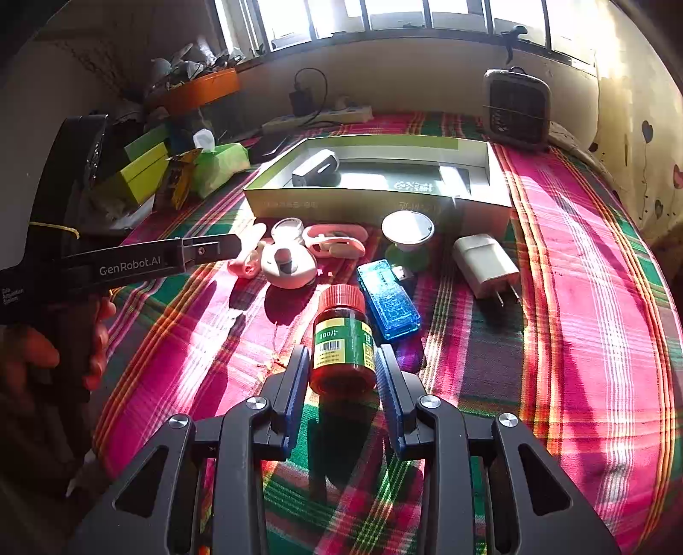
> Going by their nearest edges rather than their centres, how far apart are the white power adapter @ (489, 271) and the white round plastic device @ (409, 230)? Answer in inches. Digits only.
0.6
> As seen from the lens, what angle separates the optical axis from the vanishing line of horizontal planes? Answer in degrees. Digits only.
46
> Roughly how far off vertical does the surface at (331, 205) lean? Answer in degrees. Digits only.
0
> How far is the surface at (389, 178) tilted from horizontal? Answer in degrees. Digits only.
1
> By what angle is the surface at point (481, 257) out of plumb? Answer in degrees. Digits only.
85
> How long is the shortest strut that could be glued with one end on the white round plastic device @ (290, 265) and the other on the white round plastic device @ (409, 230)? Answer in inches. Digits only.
2.0
